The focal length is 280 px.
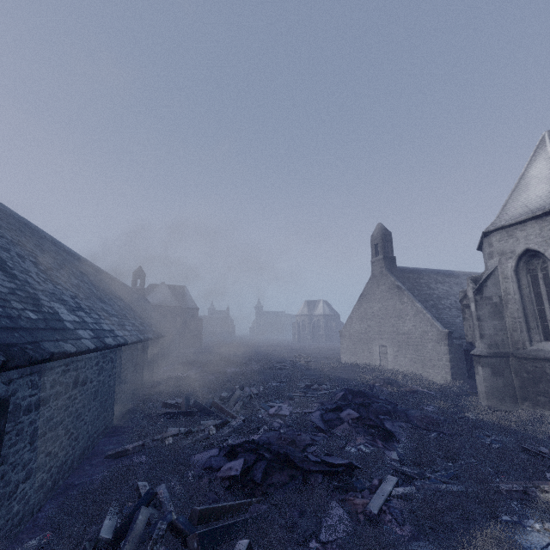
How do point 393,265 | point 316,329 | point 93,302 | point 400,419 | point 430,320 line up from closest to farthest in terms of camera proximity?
point 400,419 < point 93,302 < point 430,320 < point 393,265 < point 316,329

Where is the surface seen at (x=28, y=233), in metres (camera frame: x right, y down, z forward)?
(-11.30, -1.91, 12.62)

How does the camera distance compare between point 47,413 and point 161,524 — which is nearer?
point 161,524

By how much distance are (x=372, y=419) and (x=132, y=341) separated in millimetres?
9317

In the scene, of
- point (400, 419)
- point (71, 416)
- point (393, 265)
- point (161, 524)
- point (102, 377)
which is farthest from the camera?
point (393, 265)

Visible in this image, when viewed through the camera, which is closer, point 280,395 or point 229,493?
point 229,493

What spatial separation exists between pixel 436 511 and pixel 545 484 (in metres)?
2.43

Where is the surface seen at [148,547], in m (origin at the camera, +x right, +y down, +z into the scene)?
(-1.68, 3.63, 3.65)

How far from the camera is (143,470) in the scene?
5586 millimetres

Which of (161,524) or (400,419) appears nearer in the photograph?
(161,524)

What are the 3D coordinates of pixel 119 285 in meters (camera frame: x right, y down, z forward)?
(-16.45, 1.14, 29.16)

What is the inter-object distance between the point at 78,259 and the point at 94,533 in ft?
68.6

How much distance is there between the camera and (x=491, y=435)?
8.23 m

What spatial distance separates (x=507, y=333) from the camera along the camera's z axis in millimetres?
11164

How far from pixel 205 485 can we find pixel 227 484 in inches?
15.7

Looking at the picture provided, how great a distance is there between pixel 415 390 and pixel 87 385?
13.9 metres

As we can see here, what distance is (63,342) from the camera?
222 inches

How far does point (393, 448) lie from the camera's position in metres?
7.39

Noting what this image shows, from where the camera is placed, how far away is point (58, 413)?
565 cm

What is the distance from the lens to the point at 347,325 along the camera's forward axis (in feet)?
94.6

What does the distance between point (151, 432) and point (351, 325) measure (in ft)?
75.8

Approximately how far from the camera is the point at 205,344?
6762 centimetres

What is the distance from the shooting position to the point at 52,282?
8703 mm
